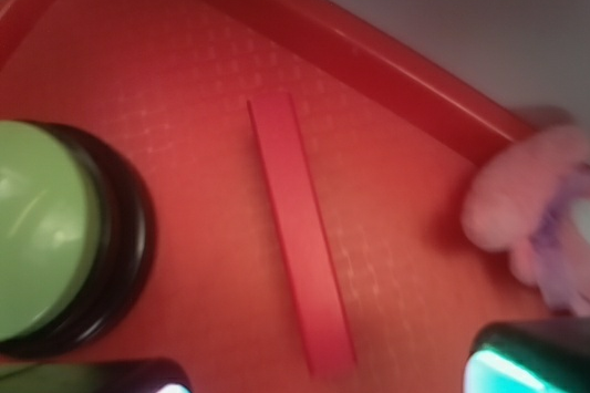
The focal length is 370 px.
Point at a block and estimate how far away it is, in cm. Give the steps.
Location: (300, 235)
Edge pixels: (270, 95), (334, 373)
Apparent size = sqrt((334 - 270)^2 + (373 - 95)^2) = 285 px
Physical size ≈ 8.8 cm
Distance from the camera = focal length * physical size / apparent size = 370 * 8.8 / 285 = 11.4 cm
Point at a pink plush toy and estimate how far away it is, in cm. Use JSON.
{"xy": [549, 217], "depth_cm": 12.5}
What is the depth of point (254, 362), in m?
0.13
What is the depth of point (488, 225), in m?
0.12
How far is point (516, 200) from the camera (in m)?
0.12
